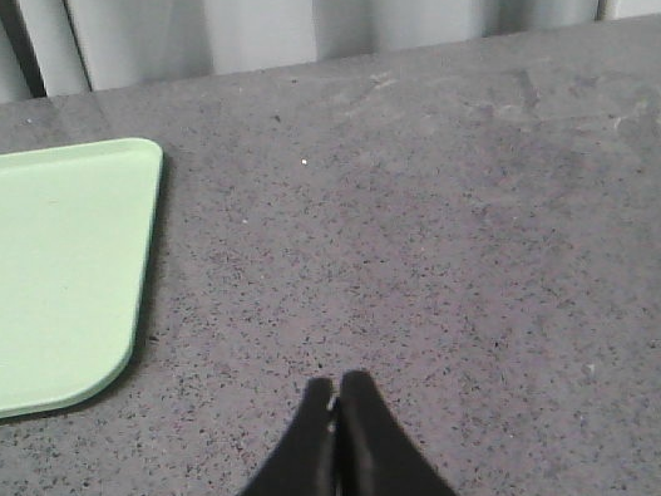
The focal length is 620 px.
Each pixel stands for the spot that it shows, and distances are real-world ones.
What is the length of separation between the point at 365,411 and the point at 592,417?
231 millimetres

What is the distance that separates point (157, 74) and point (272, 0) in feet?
0.461

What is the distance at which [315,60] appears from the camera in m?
0.646

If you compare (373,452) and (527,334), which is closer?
(373,452)

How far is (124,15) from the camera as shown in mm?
593

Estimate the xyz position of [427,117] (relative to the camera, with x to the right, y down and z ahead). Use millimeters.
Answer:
(82, -110, 522)

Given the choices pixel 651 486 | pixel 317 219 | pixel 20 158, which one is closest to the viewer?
pixel 651 486

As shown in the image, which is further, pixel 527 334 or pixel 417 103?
pixel 417 103

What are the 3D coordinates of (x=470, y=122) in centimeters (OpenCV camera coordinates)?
(11.5, -10.3, 50.8)

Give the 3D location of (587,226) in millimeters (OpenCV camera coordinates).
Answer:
(163, -14, 393)

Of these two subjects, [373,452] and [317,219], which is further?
[317,219]

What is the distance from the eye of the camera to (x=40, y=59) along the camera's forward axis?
0.608 metres

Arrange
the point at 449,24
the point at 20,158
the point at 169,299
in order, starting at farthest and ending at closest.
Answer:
the point at 449,24 → the point at 20,158 → the point at 169,299

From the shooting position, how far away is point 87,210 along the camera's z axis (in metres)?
0.455

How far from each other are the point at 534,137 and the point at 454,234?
0.448ft

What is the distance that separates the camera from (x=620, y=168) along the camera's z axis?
43.8 cm

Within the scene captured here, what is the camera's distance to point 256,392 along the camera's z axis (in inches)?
12.45

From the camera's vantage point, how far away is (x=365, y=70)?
0.606m

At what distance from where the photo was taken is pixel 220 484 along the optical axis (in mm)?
279

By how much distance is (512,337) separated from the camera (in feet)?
1.079

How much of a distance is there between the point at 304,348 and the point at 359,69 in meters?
0.360

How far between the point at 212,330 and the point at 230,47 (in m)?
0.375

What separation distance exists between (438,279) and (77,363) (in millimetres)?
209
